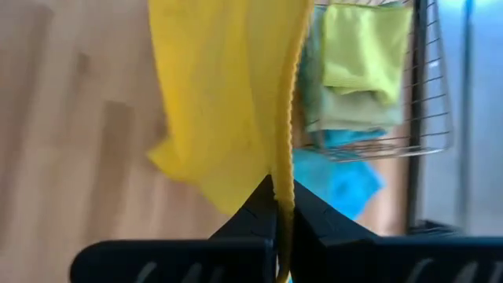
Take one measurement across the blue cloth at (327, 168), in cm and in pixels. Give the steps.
Real span ≈ 15.2 cm
Edges: (300, 149), (369, 198)
Apparent span = √((369 - 300)² + (198 - 149)²) = 85 px
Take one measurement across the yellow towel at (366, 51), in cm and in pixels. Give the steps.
Real span ≈ 12.3 cm
Edges: (323, 46), (404, 57)
Apparent span = √((404 - 323)² + (57 - 46)²) = 82 px
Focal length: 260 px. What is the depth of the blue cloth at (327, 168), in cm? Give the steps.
Distance = focal length · real span / apparent span = 260 · 15.2 / 85 = 46.5 cm
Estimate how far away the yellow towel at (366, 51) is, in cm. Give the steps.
Distance = focal length · real span / apparent span = 260 · 12.3 / 82 = 39.0 cm
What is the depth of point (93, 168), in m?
0.356
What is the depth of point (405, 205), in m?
0.493
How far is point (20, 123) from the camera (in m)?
0.336
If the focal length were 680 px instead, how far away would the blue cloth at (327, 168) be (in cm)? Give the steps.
Distance = focal length · real span / apparent span = 680 · 15.2 / 85 = 121.6 cm
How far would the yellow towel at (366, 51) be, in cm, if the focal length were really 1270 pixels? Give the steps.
Distance = focal length · real span / apparent span = 1270 · 12.3 / 82 = 190.5 cm
